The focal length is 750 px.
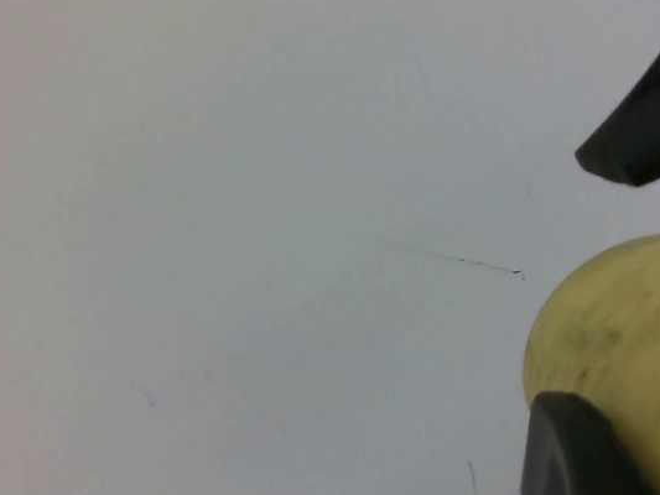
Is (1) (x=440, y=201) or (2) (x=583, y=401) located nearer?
(2) (x=583, y=401)

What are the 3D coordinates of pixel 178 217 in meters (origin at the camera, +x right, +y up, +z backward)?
(-0.055, 0.011, -0.274)

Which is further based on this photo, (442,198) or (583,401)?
(442,198)

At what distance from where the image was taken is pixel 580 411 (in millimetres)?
104

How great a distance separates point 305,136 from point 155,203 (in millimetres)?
62

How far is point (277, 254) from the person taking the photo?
0.903 feet

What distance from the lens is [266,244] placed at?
27.6 cm

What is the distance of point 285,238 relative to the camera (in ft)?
0.908

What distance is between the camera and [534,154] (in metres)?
0.293

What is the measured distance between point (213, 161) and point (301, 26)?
0.208 ft

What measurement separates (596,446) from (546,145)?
215mm

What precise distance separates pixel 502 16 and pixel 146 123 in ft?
0.481

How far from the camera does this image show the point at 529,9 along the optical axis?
1.017 ft

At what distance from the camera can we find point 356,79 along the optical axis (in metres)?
0.294

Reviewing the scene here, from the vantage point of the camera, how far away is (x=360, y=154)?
28.8cm

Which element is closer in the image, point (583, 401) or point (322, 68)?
point (583, 401)

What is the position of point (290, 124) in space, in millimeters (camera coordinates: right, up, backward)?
(-15, 47, -288)

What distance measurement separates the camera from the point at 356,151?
0.288 m

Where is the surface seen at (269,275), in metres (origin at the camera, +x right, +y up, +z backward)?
(-0.022, -0.010, -0.273)

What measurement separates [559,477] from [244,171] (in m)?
0.205
